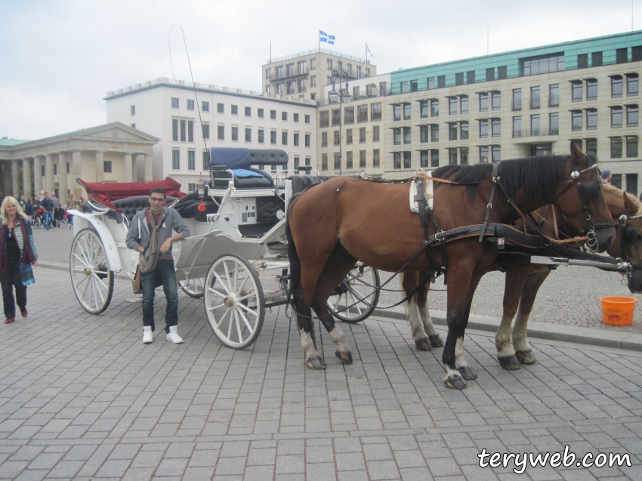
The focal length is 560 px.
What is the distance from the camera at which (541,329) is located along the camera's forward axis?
21.5ft

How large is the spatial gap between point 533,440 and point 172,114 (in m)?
73.7

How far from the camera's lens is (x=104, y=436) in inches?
158

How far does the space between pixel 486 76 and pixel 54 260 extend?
186 ft

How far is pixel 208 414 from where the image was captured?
4.41m

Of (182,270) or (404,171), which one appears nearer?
(182,270)

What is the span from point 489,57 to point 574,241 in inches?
2429

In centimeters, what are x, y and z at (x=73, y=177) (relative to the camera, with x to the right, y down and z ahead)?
(-3019, -765, 6875)

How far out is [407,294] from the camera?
20.2 feet

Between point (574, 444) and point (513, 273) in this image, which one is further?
point (513, 273)

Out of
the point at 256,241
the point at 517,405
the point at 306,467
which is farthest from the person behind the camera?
the point at 256,241

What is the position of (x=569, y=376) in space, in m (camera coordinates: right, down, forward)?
(2.28, 1.25, 5.18)

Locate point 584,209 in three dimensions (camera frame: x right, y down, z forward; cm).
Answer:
(215, -25, 459)

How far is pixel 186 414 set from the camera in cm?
442

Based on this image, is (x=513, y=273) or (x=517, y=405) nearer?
(x=517, y=405)

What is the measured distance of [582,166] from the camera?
462cm

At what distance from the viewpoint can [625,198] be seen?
16.8 ft

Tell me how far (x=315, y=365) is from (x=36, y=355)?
311 centimetres

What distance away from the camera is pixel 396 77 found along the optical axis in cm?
7094

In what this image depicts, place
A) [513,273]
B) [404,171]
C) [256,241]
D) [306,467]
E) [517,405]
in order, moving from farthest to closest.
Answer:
[404,171], [256,241], [513,273], [517,405], [306,467]

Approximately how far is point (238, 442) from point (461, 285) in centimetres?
227

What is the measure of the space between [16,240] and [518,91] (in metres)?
60.2

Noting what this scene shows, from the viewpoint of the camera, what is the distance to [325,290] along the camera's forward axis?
614 cm
